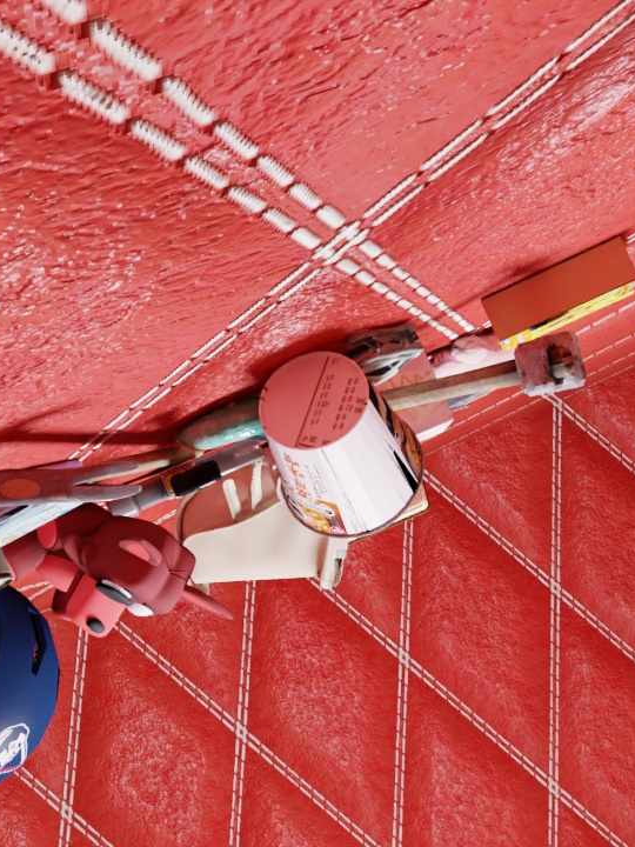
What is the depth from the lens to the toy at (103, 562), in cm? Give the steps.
Opposite edges: (4, 548), (230, 616)
Actual size parallel to the image plane ≈ 21.9 cm
Size in pixels = sqrt((230 - 4)^2 + (616 - 548)^2) = 236 px
Focal length ≈ 1080 px
Depth = focal length * actual size / size in pixels = 1080 * 21.9 / 236 = 100.2 cm
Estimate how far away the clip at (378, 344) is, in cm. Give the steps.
Opposite edges: (343, 352), (419, 338)
Actual size parallel to the image plane ≈ 6.2 cm
Size in pixels = sqrt((419 - 343)^2 + (352 - 338)^2) = 77 px
Depth = focal length * actual size / size in pixels = 1080 * 6.2 / 77 = 87.0 cm
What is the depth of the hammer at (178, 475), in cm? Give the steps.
Opposite edges: (109, 509), (266, 445)
Actual size parallel to the image plane ≈ 15.6 cm
Size in pixels = sqrt((266 - 109)^2 + (509 - 445)^2) = 170 px
Depth = focal length * actual size / size in pixels = 1080 * 15.6 / 170 = 99.1 cm
